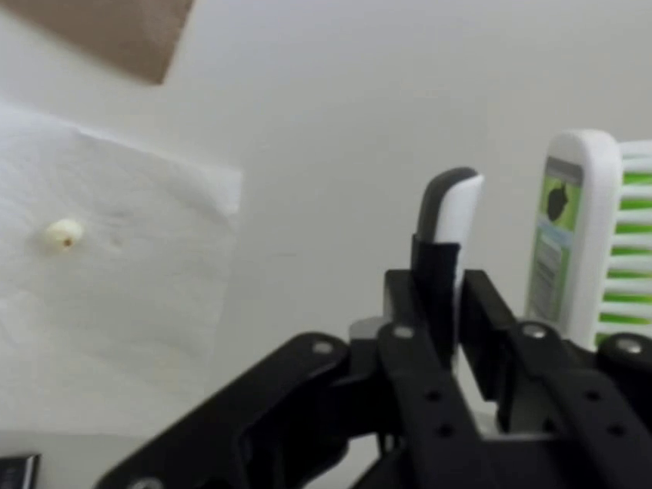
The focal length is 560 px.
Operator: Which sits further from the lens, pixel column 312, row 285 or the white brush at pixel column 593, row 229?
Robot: pixel column 312, row 285
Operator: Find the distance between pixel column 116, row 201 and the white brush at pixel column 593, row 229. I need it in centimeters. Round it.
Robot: 21 cm
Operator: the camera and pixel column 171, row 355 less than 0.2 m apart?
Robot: no
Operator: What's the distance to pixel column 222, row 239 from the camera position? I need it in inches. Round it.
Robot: 11 in
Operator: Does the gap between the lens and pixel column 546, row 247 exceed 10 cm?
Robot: yes
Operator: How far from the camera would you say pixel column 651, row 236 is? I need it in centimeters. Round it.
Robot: 16 cm
